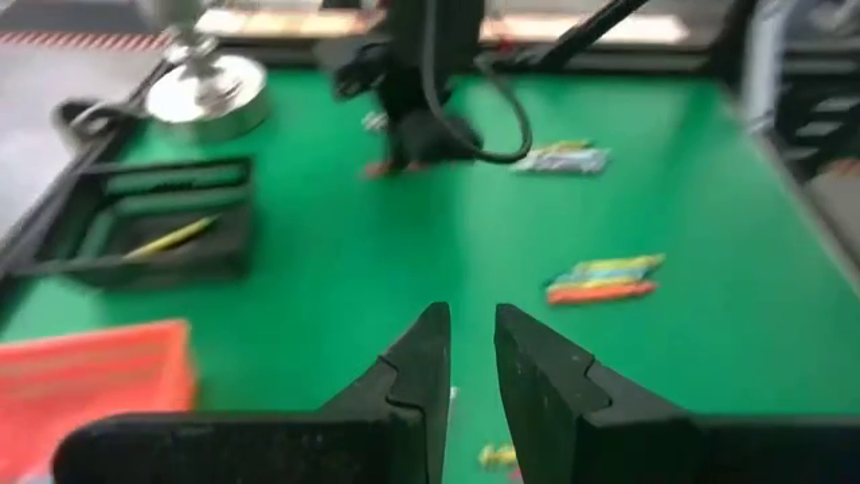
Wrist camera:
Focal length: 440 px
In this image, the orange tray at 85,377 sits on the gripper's left.
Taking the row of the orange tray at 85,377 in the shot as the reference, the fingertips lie above it.
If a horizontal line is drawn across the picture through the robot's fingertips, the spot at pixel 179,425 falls below it.
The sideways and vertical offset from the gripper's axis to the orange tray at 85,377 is 0.250 m to the left and 0.130 m down.
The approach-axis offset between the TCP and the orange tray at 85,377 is 0.149 m.
